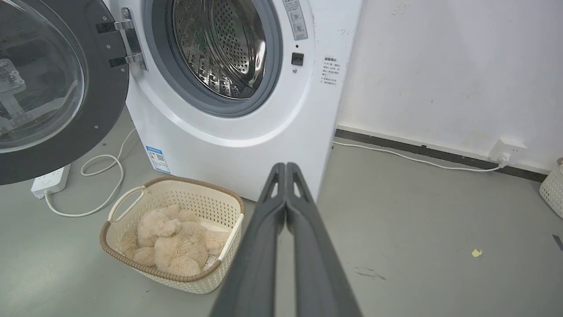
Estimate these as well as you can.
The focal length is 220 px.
| direct distance the spot at pixel (452, 263)–the spot at pixel (467, 189) (inches) | 15 |
| the spot at pixel (376, 98) z-depth (inches) | 36 |
| the spot at pixel (64, 287) distance to camera (inches) | 20 |
| Euclidean the spot at pixel (222, 146)–the spot at pixel (126, 290) (inches) | 17 |
| the spot at pixel (376, 98) → the spot at pixel (64, 287) length (inches) | 46 |
| farther one between the spot at pixel (126, 290) and the spot at pixel (413, 244) | spot at pixel (413, 244) |
| the spot at pixel (222, 146) depth from viewpoint (inches) | 24 |
| nearest to cam (the spot at pixel (467, 189)|the spot at pixel (452, 263)) | spot at pixel (452, 263) |
